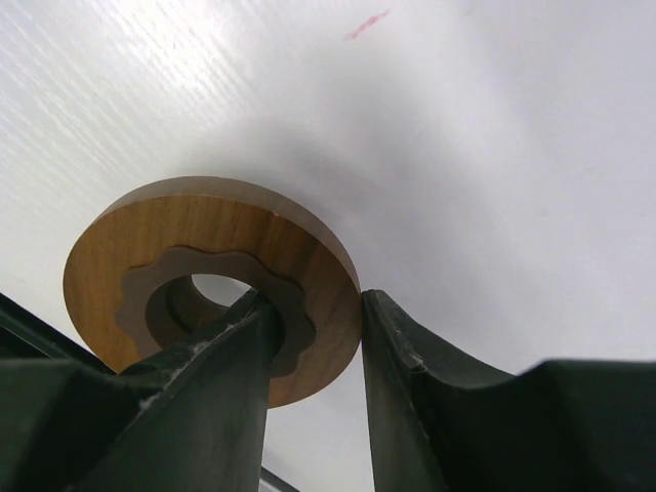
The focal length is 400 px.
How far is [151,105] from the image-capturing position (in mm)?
152

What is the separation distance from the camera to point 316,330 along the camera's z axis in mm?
137

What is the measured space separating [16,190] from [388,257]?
16.4 centimetres

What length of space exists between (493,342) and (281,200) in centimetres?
15.3

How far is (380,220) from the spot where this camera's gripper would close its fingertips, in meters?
0.047

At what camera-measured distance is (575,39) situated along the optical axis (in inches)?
5.53

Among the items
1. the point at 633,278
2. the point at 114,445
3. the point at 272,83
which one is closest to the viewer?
the point at 114,445

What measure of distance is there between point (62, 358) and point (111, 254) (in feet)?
0.451

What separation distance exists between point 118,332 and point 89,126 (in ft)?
0.267

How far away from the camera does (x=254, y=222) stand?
114 millimetres

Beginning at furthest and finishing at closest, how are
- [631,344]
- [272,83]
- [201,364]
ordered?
[631,344] → [272,83] → [201,364]

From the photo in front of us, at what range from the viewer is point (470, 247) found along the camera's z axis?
18.3 cm

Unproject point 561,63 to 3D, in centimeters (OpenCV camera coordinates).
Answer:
(8.5, -6.5, 14.4)

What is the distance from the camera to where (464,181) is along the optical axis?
0.167 meters

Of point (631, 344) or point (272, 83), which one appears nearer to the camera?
point (272, 83)

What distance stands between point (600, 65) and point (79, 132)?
0.198 meters

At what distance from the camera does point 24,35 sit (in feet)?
0.459

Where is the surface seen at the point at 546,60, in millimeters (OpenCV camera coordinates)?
(80, -66, 144)

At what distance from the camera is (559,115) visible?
0.153m

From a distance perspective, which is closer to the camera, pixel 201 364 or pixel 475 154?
pixel 201 364

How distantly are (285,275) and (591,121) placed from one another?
13.3 centimetres

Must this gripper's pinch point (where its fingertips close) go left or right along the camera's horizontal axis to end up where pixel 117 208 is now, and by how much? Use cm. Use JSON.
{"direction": "left", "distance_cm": 5.6}

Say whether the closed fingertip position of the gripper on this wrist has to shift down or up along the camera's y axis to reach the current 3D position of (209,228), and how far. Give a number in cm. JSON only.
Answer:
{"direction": "up", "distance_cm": 2.3}

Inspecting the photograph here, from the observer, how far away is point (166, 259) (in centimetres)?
12.0

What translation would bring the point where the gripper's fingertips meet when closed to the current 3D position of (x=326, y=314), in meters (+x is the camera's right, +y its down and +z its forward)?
(0.003, 0.005, -0.016)

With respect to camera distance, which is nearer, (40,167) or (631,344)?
(40,167)

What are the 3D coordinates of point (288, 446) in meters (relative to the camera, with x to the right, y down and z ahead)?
(-0.024, 0.133, 0.261)
